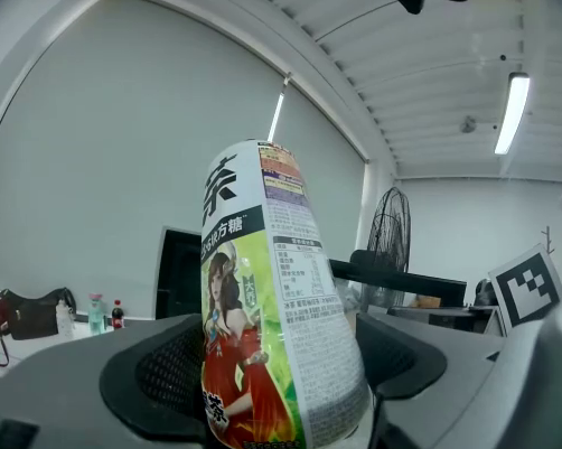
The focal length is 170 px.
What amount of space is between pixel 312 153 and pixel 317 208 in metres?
0.567

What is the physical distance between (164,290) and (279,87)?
1.764 meters

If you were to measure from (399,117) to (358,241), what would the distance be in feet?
6.047

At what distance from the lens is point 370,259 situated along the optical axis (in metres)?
0.785

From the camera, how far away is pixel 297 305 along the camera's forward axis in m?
0.062

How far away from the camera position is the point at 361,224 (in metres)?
2.379

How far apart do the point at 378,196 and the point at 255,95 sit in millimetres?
2156

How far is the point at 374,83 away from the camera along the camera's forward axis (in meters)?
1.452

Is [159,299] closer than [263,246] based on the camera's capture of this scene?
No

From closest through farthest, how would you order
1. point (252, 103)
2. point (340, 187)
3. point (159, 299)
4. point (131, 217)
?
point (159, 299), point (131, 217), point (252, 103), point (340, 187)

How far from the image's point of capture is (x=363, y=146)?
2.211 metres

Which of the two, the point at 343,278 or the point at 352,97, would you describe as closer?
the point at 343,278

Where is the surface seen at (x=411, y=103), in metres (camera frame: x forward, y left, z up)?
(1.493, -1.567, 1.483)

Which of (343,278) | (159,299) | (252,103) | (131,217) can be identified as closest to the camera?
(159,299)

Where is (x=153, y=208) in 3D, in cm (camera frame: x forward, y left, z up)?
(81.1, 70.3, 9.2)

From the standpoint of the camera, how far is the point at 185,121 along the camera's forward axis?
87.9 centimetres

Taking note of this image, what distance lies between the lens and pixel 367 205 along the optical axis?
2.370 metres

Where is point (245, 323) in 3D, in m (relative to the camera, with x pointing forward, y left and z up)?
(0.059, 0.014, -0.038)

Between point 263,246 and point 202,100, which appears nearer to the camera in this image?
point 263,246

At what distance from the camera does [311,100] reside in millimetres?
1598

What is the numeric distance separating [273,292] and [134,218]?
103.8 cm

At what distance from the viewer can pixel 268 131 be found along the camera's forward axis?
4.202 feet

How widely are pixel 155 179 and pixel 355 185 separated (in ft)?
7.582
